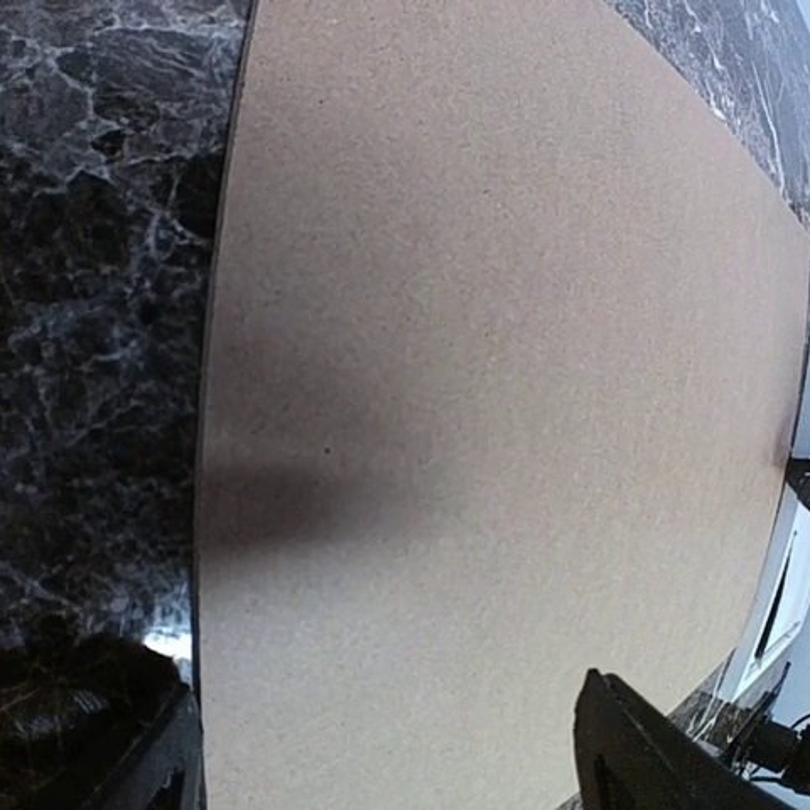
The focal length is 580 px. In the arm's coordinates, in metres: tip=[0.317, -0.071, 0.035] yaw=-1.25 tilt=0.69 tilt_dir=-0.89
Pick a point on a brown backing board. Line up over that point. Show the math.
Brown backing board: at (508, 328)
Where the gripper would land: (318, 656)
Gap right in the image ≈ 0.052 m
Gap up in the image ≈ 0.063 m
Image right, in the arm's axes = (cos(yaw), sin(yaw)) = (cos(-1.25), sin(-1.25)) = (0.315, -0.949)
Image up, in the arm's axes = (-sin(yaw), cos(yaw)) = (0.949, 0.315)
Move = gap right · image right + gap up · image up = 0.052 · (0.315, -0.949) + 0.063 · (0.949, 0.315) = (0.076, -0.030) m
Target = tip + move = (0.317, -0.071) + (0.076, -0.030) = (0.393, -0.101) m
Length of the move = √(0.076² + (-0.030)²) = 0.082 m
Lined up before the move (within 0.02 m)? 0.082 ≥ 0.02, so no
